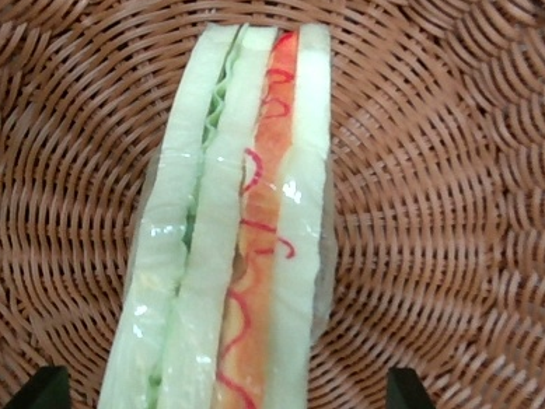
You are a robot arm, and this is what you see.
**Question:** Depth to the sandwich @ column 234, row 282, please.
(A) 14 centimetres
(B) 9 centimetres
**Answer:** (A)

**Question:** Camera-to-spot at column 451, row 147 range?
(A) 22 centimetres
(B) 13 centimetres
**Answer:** (A)

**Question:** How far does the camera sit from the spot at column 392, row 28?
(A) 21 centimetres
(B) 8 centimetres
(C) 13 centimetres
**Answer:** (A)

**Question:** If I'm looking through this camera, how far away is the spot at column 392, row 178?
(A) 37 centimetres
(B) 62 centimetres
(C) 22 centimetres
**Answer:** (C)

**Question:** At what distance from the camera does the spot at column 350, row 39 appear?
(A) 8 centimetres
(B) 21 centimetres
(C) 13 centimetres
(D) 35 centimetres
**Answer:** (B)

